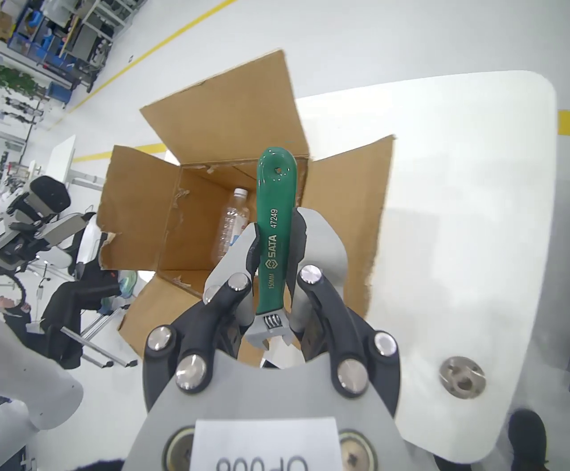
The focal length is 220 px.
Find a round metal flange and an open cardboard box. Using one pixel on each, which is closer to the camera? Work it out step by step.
Round metal flange: at (462, 378), depth ≈ 26.3 cm
Open cardboard box: at (132, 210), depth ≈ 39.6 cm
Comparison: 26.3 < 39.6
Closer: round metal flange
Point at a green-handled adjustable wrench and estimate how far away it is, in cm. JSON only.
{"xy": [274, 222], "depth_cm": 12.1}
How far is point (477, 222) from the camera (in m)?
0.295
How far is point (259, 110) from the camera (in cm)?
25.6
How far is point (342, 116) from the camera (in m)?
0.435
